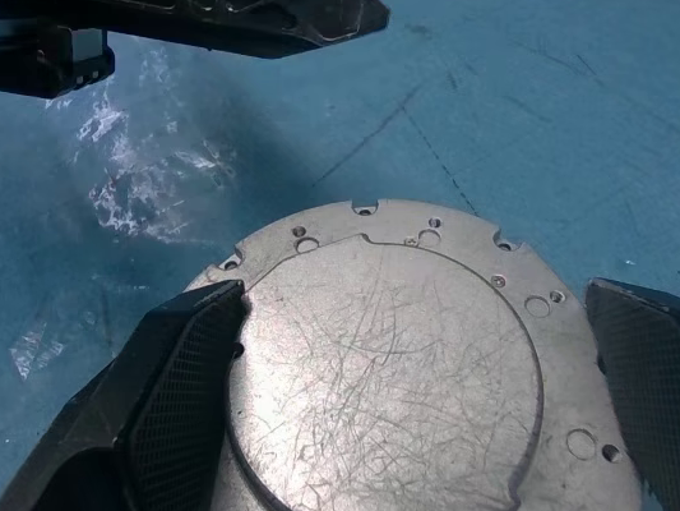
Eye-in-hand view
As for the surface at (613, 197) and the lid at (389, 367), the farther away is the surface at (613, 197).
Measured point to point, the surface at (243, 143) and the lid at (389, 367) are 12.8 centimeters apart.
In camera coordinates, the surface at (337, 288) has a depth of 9.7 centimeters.
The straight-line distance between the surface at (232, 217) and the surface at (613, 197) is 12.7 centimeters.
